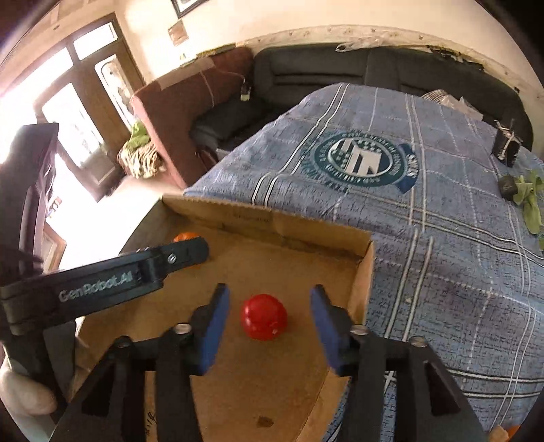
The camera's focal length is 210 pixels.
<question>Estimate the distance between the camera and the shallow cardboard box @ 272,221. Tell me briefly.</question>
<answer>I'd estimate 0.160 m.</answer>
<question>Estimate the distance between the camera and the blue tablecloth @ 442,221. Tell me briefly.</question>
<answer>I'd estimate 0.153 m.</answer>
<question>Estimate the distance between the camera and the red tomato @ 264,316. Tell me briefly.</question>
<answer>I'd estimate 0.122 m.</answer>
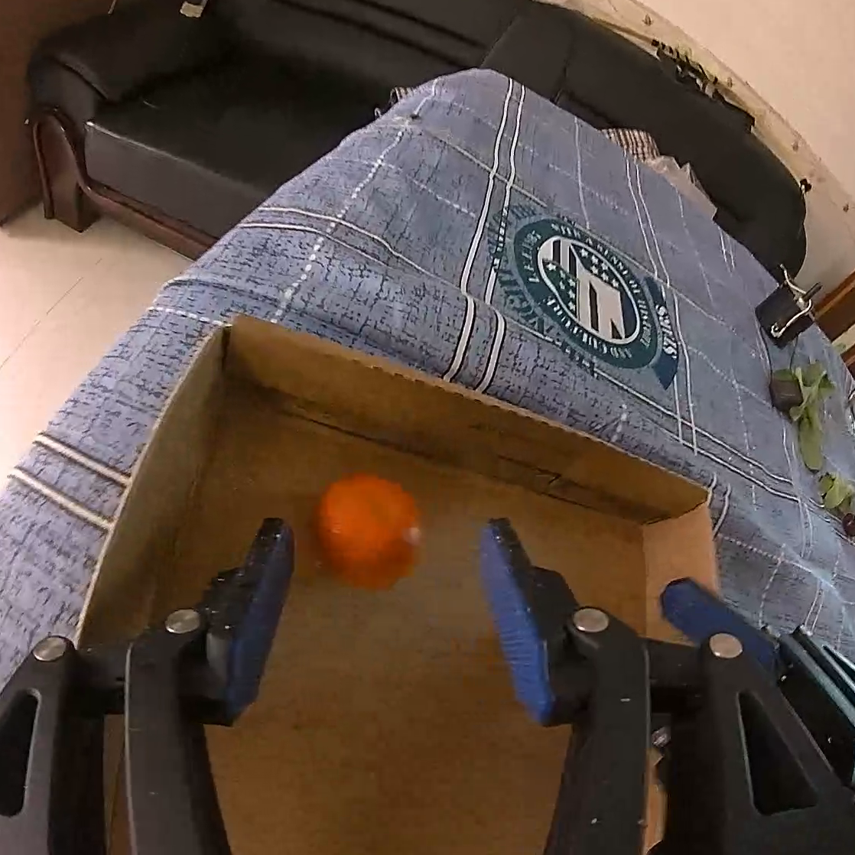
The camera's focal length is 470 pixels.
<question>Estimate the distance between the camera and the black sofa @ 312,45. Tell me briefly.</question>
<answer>I'd estimate 0.939 m.</answer>
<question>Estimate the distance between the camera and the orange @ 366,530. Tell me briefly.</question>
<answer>I'd estimate 0.120 m.</answer>
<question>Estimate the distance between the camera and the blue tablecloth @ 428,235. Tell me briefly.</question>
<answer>I'd estimate 0.236 m.</answer>
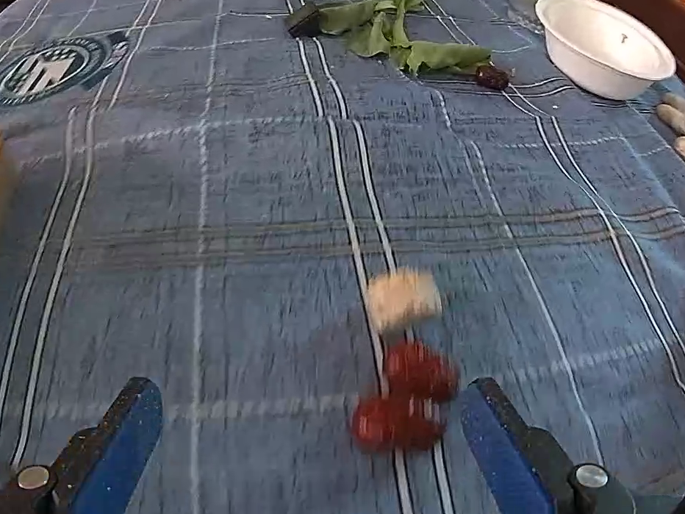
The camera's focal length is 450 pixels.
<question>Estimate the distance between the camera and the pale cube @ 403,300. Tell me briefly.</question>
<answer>I'd estimate 0.165 m.</answer>
